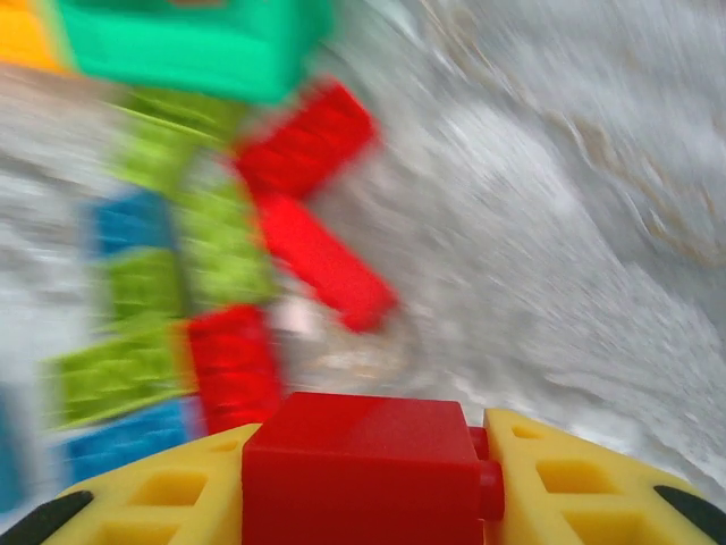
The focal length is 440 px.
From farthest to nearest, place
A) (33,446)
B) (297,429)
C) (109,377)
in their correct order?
(33,446)
(109,377)
(297,429)

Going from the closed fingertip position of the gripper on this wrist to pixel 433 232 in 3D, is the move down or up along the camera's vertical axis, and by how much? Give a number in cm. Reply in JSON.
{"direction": "up", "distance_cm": 5.4}

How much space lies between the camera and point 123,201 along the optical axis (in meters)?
0.207

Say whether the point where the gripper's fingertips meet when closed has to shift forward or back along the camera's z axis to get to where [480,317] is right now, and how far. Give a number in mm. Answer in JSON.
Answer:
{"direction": "forward", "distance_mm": 93}

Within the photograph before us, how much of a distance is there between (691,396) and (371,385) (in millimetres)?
122

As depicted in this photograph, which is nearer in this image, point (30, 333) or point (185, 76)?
point (185, 76)

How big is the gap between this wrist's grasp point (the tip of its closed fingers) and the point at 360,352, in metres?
0.099

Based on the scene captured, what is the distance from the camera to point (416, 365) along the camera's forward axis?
0.613 feet

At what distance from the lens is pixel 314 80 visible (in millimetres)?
227

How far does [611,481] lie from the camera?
6.4 centimetres

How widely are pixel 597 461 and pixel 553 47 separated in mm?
200

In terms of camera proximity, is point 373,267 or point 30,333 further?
point 30,333

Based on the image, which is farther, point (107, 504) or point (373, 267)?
point (373, 267)

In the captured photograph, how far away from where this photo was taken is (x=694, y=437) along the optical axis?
162mm

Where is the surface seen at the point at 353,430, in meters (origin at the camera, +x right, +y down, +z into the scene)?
(-0.002, 0.029, 0.081)

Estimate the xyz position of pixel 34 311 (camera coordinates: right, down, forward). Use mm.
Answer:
(-173, 20, 229)

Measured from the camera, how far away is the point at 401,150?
0.688 feet

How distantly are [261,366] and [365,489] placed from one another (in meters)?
0.116

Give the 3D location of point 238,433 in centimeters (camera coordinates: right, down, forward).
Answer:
(-2.4, 3.1, 8.4)

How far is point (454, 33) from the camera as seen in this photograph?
21.8 centimetres

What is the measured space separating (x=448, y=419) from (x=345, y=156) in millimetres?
141

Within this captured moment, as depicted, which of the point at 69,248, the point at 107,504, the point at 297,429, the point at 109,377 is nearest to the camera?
the point at 107,504

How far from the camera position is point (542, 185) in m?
0.193

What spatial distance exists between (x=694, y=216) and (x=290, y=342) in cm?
17.7

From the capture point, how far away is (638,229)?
182 mm

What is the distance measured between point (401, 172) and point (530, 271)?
0.074 meters

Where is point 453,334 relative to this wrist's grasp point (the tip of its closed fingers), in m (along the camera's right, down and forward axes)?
(0.036, -0.010, 0.093)
